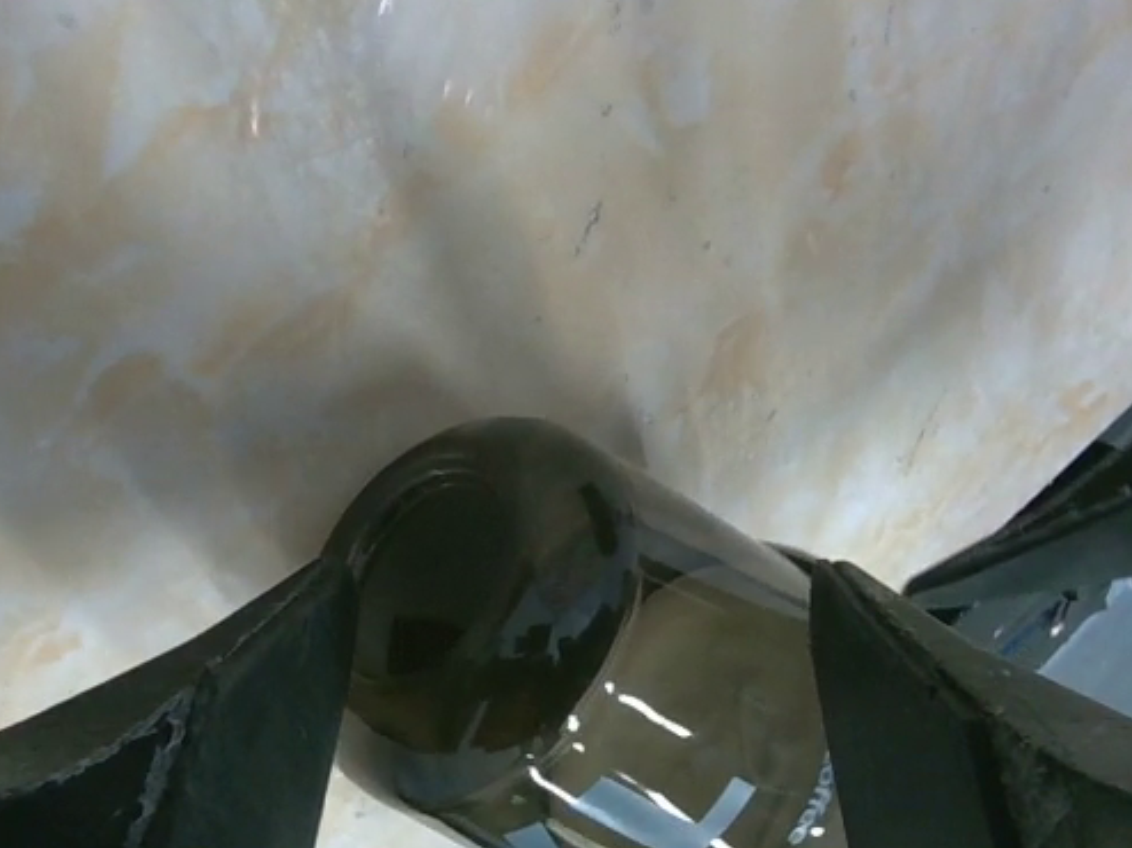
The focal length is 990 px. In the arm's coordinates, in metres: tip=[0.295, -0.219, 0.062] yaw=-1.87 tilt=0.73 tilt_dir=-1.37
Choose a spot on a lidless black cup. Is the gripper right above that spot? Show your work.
Lidless black cup: pixel (580, 723)
Where the gripper would land: (580, 589)
Gap right in the picture: about -0.010 m
Gap up in the picture: about -0.011 m
Picture right, in the arm's axes = (cos(yaw), sin(yaw)) = (cos(-1.87), sin(-1.87)) = (-0.295, -0.956)
Picture up, in the arm's axes = (-sin(yaw), cos(yaw)) = (0.956, -0.295)
Move = gap right * picture right + gap up * picture up = -0.010 * (-0.295, -0.956) + (-0.011) * (0.956, -0.295) = (-0.008, 0.013) m
Goal = tip + move = (0.295, -0.219) + (-0.008, 0.013) = (0.287, -0.206) m
Distance to move = sqrt((-0.008)^2 + 0.013^2) = 0.015 m
Lined up (within 0.02 m)? 0.015 < 0.02, so yes
